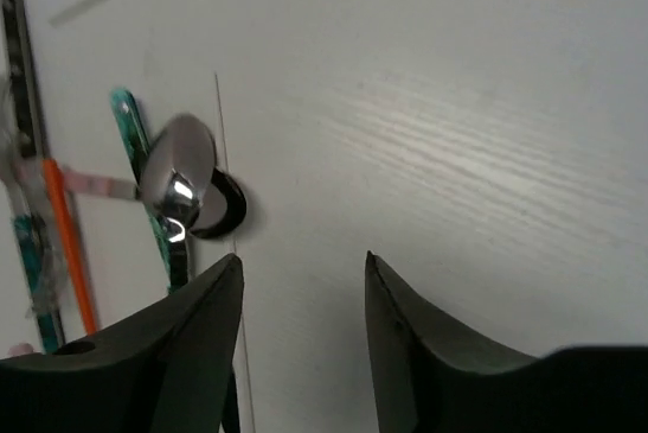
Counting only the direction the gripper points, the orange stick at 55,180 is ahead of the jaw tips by 4.4 inches.
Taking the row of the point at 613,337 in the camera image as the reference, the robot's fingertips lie above it.
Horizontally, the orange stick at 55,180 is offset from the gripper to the left.
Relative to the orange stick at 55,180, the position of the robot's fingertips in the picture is lower.
